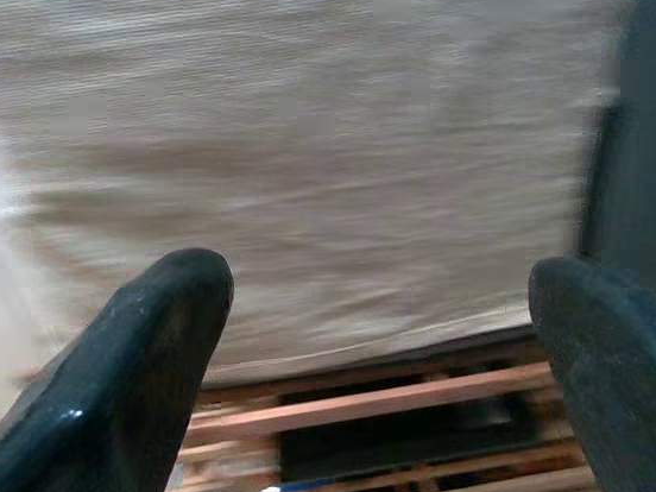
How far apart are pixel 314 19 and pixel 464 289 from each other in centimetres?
18.2

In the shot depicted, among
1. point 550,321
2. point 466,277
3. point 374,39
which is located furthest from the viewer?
point 466,277

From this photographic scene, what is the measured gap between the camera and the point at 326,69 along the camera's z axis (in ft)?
0.743

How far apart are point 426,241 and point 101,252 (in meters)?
0.184

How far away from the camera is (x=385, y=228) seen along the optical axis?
0.276 m

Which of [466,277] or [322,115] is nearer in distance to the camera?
[322,115]

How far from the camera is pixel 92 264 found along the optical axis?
0.275m

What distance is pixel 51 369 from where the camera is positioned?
61 millimetres

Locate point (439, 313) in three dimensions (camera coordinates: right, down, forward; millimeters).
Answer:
(72, 43, 311)

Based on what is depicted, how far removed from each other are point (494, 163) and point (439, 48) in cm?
7.1

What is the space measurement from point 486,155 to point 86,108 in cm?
20.4

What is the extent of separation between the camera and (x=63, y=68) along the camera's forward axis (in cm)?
22.0

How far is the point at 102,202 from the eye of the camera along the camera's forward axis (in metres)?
0.255

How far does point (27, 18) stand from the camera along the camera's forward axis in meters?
0.209

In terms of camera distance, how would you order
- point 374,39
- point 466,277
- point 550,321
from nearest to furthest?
point 550,321
point 374,39
point 466,277

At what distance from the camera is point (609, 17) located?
8.96 inches

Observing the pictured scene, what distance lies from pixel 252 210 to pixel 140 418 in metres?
0.202

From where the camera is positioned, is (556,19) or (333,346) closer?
(556,19)

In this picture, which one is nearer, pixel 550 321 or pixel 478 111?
pixel 550 321

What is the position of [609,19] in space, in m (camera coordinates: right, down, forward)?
(0.138, -0.111, 0.228)

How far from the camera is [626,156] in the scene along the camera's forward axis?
0.882ft

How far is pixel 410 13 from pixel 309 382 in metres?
0.244

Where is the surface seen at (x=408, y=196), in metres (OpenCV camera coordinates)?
(0.044, -0.027, 0.266)
